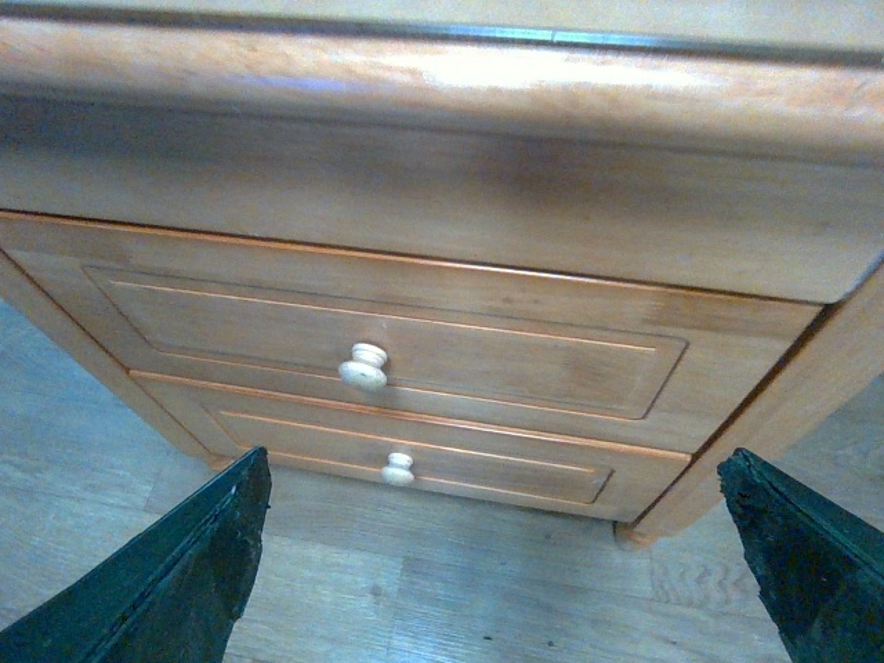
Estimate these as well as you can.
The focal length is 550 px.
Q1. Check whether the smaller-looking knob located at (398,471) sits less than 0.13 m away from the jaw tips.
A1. no

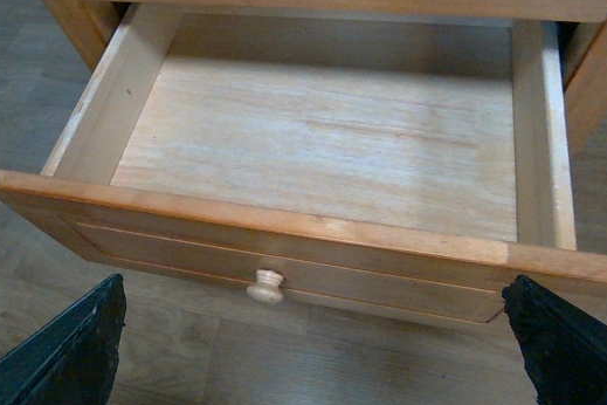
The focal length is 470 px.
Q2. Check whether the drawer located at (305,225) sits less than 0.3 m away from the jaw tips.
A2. yes

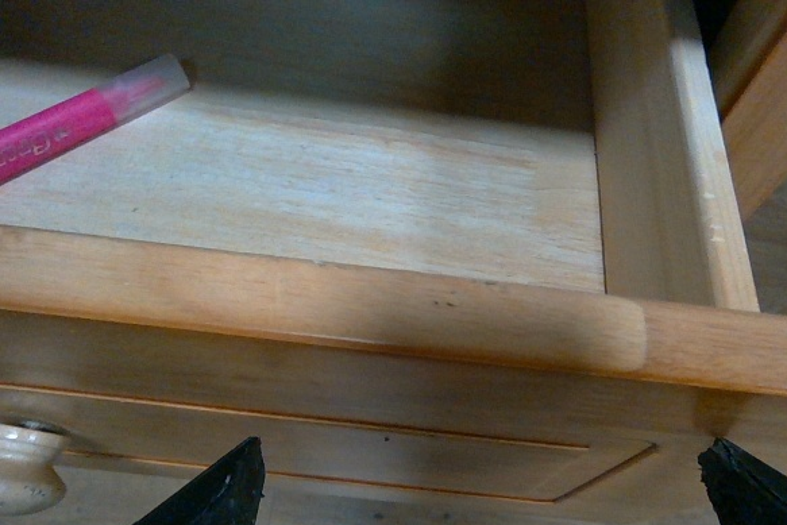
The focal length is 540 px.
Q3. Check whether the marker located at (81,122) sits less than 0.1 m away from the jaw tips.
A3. no

